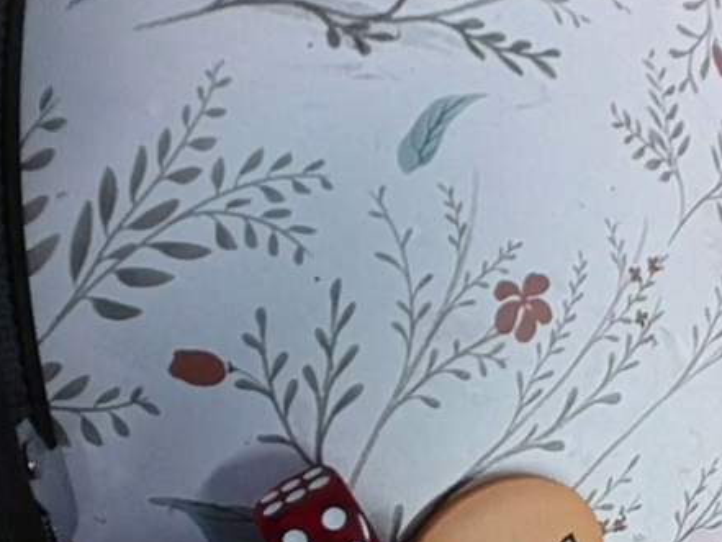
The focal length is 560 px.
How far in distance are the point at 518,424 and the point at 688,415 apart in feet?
0.166

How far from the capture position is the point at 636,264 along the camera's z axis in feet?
0.379

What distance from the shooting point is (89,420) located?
8.5 centimetres

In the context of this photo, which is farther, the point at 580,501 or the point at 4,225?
the point at 580,501

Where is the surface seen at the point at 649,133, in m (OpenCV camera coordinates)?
(0.069, -0.034, 0.120)

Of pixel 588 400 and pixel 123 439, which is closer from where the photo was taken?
pixel 123 439

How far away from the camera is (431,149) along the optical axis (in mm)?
105

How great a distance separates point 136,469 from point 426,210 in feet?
0.229

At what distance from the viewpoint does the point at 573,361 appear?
109mm

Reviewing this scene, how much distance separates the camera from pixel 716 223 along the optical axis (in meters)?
0.124

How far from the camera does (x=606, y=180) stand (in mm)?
115

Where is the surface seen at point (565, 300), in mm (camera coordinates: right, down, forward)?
(42, 6, 110)

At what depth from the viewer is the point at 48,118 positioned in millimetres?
87

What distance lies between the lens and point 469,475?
10.1cm

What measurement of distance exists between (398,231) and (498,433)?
4.4cm

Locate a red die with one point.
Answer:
(315, 528)

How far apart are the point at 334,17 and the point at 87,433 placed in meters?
0.089
